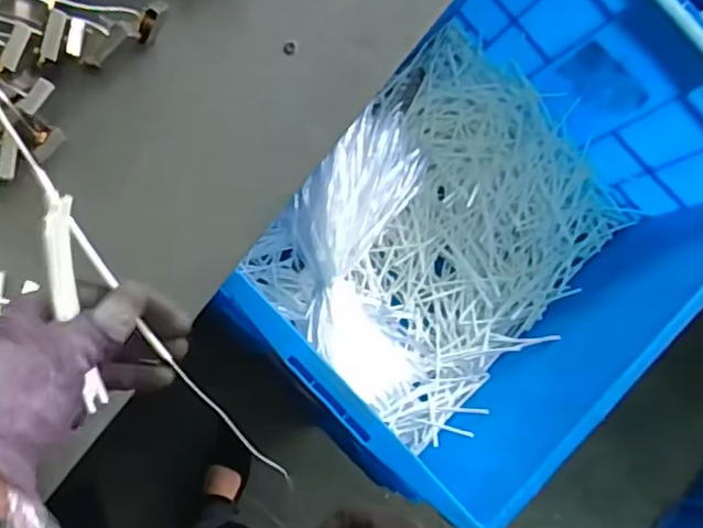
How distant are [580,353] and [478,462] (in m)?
0.162

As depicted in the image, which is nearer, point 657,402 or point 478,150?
point 478,150

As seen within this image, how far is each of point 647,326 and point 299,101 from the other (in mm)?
428

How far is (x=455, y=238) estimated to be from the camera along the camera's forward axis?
0.875 metres

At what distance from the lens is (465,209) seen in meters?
0.875

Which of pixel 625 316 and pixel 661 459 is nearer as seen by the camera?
pixel 625 316

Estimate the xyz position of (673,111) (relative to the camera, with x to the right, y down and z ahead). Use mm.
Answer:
(337, -158, 828)

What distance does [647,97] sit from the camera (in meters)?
0.838

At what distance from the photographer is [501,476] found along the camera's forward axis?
0.664 m

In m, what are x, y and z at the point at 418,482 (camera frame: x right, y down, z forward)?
(0.059, 0.203, 0.613)

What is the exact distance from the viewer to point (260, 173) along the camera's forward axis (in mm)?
505

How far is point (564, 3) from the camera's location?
0.827m

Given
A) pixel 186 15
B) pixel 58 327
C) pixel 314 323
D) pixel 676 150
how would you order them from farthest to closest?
pixel 676 150 > pixel 314 323 > pixel 186 15 > pixel 58 327

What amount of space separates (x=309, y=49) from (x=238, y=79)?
6.3 cm

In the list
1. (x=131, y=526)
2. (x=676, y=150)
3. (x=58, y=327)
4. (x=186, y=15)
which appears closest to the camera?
(x=58, y=327)

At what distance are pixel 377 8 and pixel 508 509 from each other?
0.446 metres

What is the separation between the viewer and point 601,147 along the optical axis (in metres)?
0.897

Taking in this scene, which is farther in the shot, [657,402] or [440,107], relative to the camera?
[657,402]

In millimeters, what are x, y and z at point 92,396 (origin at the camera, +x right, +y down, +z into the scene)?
(-154, 78, 361)

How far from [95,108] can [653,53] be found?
1.994ft

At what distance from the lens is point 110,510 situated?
1006 mm

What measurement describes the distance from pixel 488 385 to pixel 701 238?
26.6cm

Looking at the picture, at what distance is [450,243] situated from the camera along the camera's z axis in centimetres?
87.4
